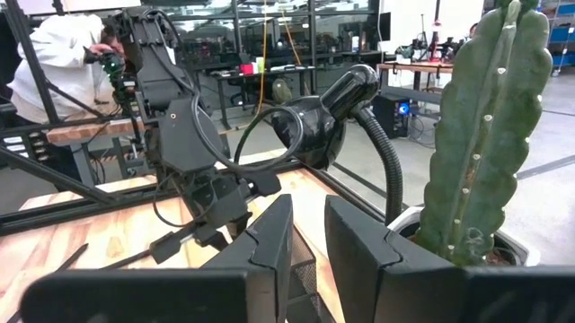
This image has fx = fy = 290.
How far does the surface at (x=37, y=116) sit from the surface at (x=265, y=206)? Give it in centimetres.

Close to 158.3 centimetres.

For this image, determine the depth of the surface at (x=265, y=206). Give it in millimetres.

Depth: 647 millimetres.

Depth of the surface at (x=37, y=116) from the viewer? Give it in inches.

60.3 inches from the camera.

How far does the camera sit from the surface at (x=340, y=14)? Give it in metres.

About 4.362 metres from the camera.

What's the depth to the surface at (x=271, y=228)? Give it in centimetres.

Maybe 7.7 centimetres.

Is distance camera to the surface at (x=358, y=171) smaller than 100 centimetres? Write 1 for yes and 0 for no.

0

